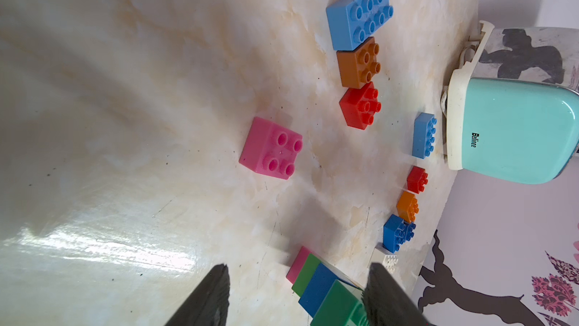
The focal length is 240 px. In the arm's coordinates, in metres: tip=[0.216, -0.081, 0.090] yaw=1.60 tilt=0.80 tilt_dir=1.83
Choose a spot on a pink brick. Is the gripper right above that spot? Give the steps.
Pink brick: at (272, 148)
Spot straight below the gripper: (204, 202)
Offset right in the picture ≈ 0.038 m
Offset up in the picture ≈ 0.028 m
Picture right, in the arm's axes = (cos(yaw), sin(yaw)) = (cos(1.60), sin(1.60)) = (-0.029, 1.000)
Picture up, in the arm's axes = (-sin(yaw), cos(yaw)) = (-1.000, -0.029)
Move = offset right * picture right + offset up * picture up = 0.038 * (-0.029, 1.000) + 0.028 * (-1.000, -0.029) = (-0.029, 0.037) m
Target = tip + move = (0.216, -0.081) + (-0.029, 0.037) = (0.187, -0.044) m
Distance to move = sqrt((-0.029)^2 + 0.037^2) = 0.047 m
Lined up (within 0.02 m)? 0.047 >= 0.02, so no
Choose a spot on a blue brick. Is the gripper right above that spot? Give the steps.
Blue brick: at (361, 12)
Spot straight below the gripper: (204, 202)
Offset right in the picture ≈ 0.120 m
Offset up in the picture ≈ 0.108 m
Picture right, in the arm's axes = (cos(yaw), sin(yaw)) = (cos(1.60), sin(1.60)) = (-0.029, 1.000)
Picture up, in the arm's axes = (-sin(yaw), cos(yaw)) = (-1.000, -0.029)
Move = offset right * picture right + offset up * picture up = 0.120 * (-0.029, 1.000) + 0.108 * (-1.000, -0.029) = (-0.111, 0.117) m
Target = tip + move = (0.216, -0.081) + (-0.111, 0.117) = (0.105, 0.036) m
Distance to move = sqrt((-0.111)^2 + 0.117^2) = 0.161 m
Lined up (within 0.02 m)? 0.161 >= 0.02, so no
